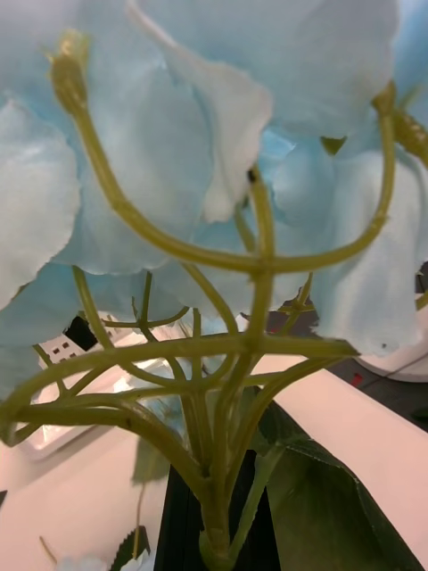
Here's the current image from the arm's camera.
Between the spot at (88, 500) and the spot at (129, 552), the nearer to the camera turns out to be the spot at (129, 552).
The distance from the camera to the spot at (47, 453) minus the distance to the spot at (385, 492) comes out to 19.9 centimeters.
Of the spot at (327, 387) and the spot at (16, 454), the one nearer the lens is the spot at (327, 387).
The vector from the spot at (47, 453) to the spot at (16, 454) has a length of 11.2 centimeters.
